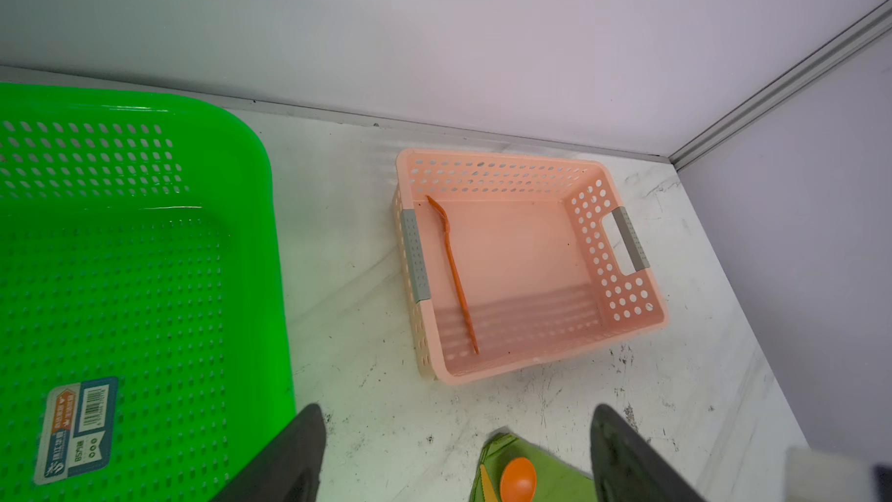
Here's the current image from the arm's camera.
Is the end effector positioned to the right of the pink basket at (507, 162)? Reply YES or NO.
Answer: NO.
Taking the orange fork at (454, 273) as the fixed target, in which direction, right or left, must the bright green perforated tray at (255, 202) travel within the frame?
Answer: Right.
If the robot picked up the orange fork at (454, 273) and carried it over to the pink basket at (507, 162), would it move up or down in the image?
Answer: Up.
